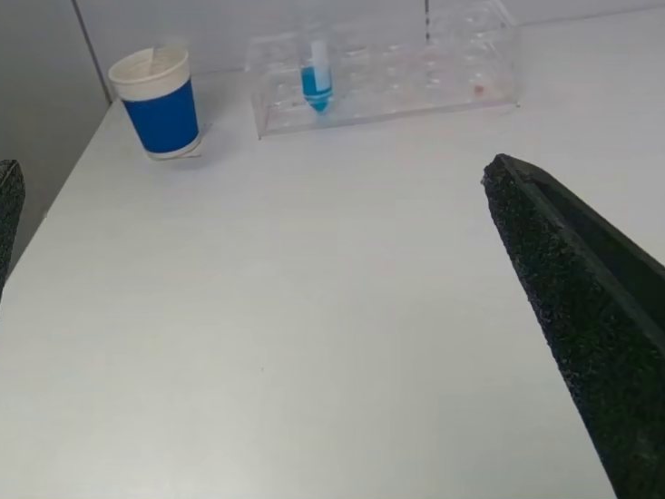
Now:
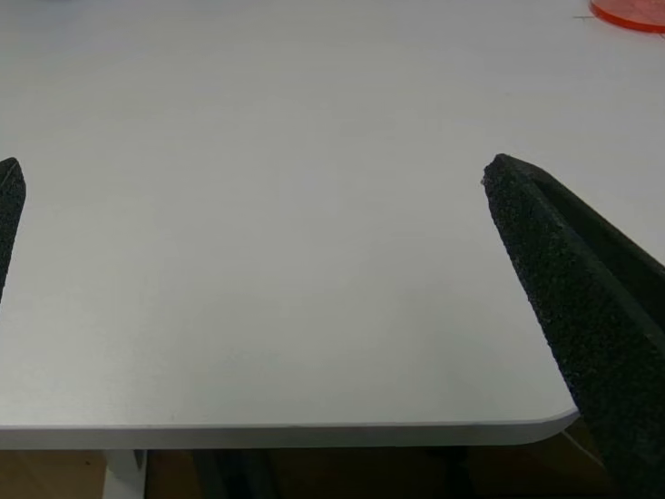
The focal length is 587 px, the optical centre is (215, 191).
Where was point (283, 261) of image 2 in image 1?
[424, 462]
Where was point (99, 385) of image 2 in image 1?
out of view
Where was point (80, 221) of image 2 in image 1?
[229, 415]
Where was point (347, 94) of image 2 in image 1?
[475, 258]
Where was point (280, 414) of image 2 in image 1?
out of view
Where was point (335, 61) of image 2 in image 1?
[459, 218]
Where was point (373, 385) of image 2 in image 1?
out of view
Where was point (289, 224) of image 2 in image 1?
[427, 417]
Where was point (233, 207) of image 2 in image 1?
[370, 397]
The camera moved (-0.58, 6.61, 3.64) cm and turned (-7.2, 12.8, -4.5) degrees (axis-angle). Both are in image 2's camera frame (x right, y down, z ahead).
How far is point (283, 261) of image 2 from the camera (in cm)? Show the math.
Match in image 1: (424, 462)
Lens distortion: small
Without the rotation = (424, 462) rotated by (7.2, -12.8, 4.5) degrees = (262, 376)
Disparity in y = 376 - 261 = 115 px
Pixels from centre = 376 - 191 = 185 px
Depth = (focal length · move down - pixels from centre · move ahead) / disparity = (587 · 6.61 - 185 · 3.64) / 115 = (3880.07 - 673.4) / 115 = 3206.67 / 115 = 27.9 cm
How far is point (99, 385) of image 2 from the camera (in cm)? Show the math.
Match in image 1: out of view, so can't triangulate
Depth ≈ 23.0 cm
